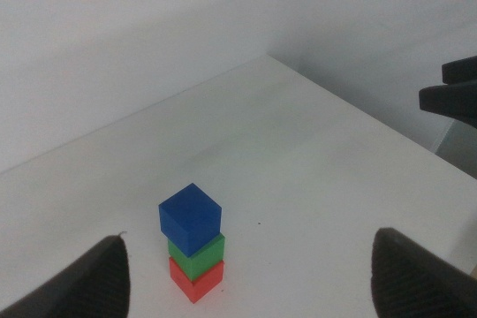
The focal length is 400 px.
Prompt: If you rotated this photo by 180 degrees, would the deep blue cube located at [190, 212] be the higher of the two, compared with the green cube located at [194, 264]?
Response: no

Prompt: Suppose a haze effect is added that grows stronger toward the bottom of the picture; which of the deep blue cube located at [190, 212] or the green cube located at [194, 264] looks hazier?
Response: the green cube

